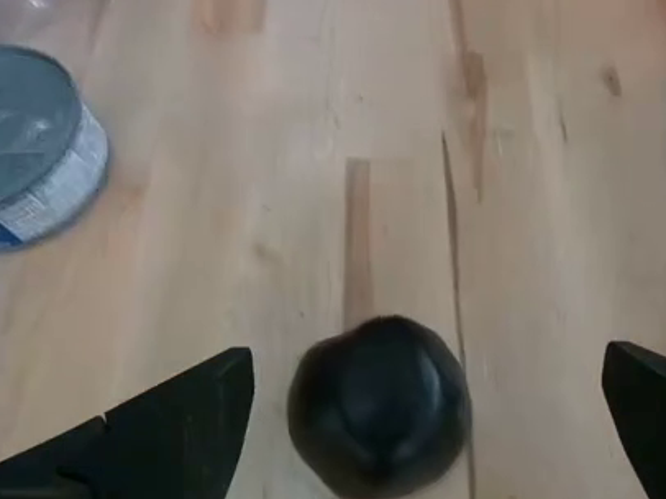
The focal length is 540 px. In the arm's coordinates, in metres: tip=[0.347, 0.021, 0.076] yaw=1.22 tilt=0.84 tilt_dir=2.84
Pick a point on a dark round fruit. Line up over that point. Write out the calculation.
Dark round fruit: at (376, 422)
Spot straight below the gripper: (439, 419)
Gap right in the image ≈ -0.016 m
Gap up in the image ≈ -0.002 m
Image right, in the arm's axes = (cos(yaw), sin(yaw)) = (cos(1.22), sin(1.22)) = (0.344, 0.939)
Image up, in the arm's axes = (-sin(yaw), cos(yaw)) = (-0.939, 0.344)
Move = gap right * image right + gap up * image up = -0.016 * (0.344, 0.939) + (-0.002) * (-0.939, 0.344) = (-0.004, -0.016) m
Goal = tip + move = (0.347, 0.021) + (-0.004, -0.016) = (0.343, 0.005) m
Length of the move = sqrt((-0.004)^2 + (-0.016)^2) = 0.016 m
Lined up before moving (within 0.02 m)? 0.016 < 0.02, so yes
